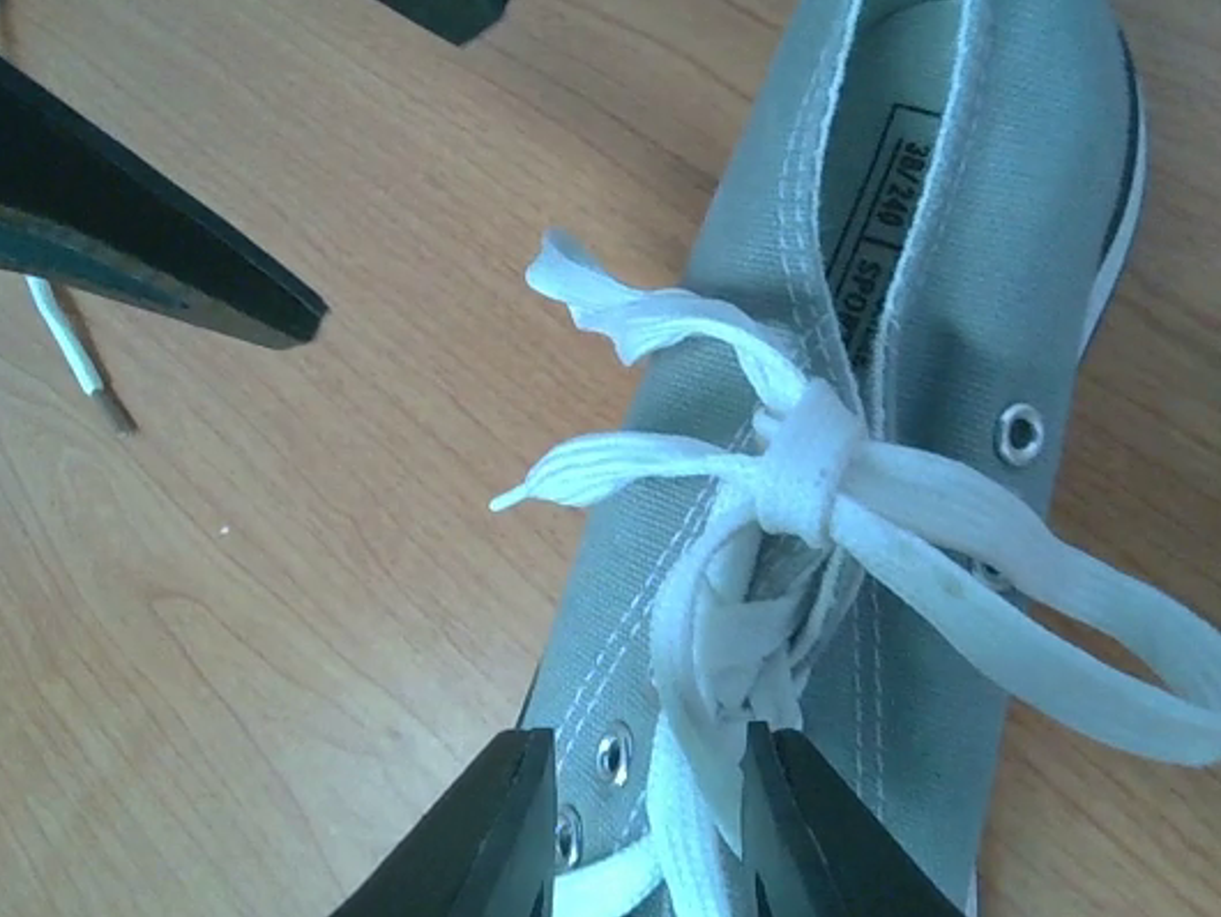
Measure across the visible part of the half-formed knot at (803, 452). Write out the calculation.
Physical size: about 1.9 cm
Edge pixels: (776, 534), (826, 383)
Apparent size = sqrt((826 - 776)^2 + (534 - 383)^2) = 159 px
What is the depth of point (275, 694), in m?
0.22
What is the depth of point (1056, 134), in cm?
12.1
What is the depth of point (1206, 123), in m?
0.16
